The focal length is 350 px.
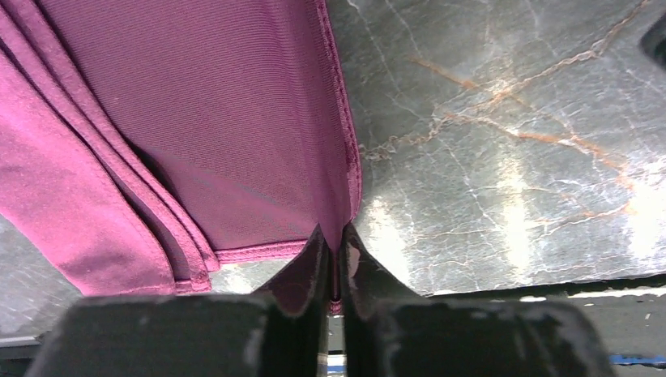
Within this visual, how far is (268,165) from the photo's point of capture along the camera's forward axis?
132mm

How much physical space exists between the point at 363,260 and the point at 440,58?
2.46 inches

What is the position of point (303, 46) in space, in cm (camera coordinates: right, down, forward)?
(-0.8, -4.0, 9.9)

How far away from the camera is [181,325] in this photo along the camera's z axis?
0.106 feet

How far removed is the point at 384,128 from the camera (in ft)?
0.385

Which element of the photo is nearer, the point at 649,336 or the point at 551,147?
the point at 551,147

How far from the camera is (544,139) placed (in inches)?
4.40

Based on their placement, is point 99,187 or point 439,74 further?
point 99,187

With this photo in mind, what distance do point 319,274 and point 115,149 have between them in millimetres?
99

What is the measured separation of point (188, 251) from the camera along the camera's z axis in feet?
0.557

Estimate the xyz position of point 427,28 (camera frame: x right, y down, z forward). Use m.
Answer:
(0.026, -0.044, 0.096)

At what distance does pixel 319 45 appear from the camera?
3.95 inches

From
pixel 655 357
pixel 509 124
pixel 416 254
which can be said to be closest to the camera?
pixel 509 124

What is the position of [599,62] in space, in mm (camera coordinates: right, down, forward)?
(74, -35, 95)

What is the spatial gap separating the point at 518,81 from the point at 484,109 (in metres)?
0.012

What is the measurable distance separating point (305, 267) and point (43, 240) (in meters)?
0.159

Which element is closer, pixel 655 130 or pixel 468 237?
pixel 655 130

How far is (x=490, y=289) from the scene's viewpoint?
0.165 m

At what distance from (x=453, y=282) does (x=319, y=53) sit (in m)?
0.121

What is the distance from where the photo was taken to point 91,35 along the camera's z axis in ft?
0.359

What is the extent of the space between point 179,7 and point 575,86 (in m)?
0.117

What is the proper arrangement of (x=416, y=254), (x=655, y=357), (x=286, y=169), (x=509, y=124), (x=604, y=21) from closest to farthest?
(x=604, y=21)
(x=509, y=124)
(x=286, y=169)
(x=416, y=254)
(x=655, y=357)

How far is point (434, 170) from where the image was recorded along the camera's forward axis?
0.125 m
